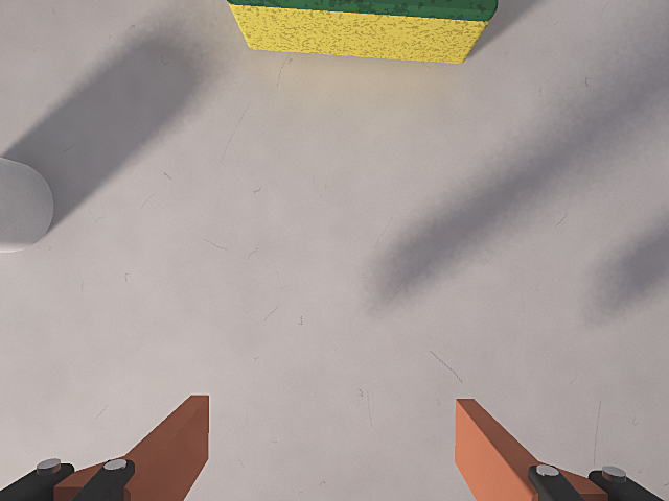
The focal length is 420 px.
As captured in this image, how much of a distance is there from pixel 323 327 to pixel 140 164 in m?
0.109

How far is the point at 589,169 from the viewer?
182mm

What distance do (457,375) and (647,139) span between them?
132 millimetres

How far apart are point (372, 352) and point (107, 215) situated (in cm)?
13.3

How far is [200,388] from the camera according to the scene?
18.6cm

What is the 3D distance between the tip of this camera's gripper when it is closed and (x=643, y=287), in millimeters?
146

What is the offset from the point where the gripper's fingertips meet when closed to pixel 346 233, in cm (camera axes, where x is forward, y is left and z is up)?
(3.6, -0.6, 7.1)

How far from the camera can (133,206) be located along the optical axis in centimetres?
18.7

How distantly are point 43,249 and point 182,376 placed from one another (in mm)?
85

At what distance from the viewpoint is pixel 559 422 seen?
0.598 ft

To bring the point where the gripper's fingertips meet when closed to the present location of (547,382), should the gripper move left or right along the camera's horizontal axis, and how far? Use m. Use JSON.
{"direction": "right", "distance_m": 0.094}

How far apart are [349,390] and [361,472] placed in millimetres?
36

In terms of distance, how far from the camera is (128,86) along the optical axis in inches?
7.39

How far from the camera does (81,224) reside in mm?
188

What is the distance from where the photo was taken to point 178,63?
187mm

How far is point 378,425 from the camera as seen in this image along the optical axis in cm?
18.4

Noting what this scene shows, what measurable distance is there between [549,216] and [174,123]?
0.171 m

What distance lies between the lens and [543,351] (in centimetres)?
18.3

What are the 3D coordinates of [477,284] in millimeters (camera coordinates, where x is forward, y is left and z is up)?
(183, -62, -15)

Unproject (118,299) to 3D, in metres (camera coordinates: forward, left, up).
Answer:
(0.187, 0.097, -0.022)

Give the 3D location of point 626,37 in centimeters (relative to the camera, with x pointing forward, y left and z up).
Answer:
(18.2, -12.7, 9.3)
